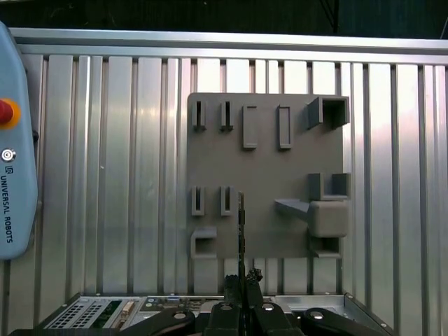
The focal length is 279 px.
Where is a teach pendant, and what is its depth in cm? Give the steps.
Position in the image: (14, 140)
Edge pixels: (18, 51), (18, 255)
Size in pixels = 255 − 51 = 204 px
Real size ≈ 24.5 cm
Depth = focal length × real size / size in pixels = 279 × 24.5 / 204 = 33.5 cm
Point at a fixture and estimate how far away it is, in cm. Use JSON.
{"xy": [266, 169], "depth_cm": 36.3}
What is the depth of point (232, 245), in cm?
36.0
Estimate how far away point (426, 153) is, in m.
0.38
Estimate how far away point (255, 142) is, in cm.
35.4
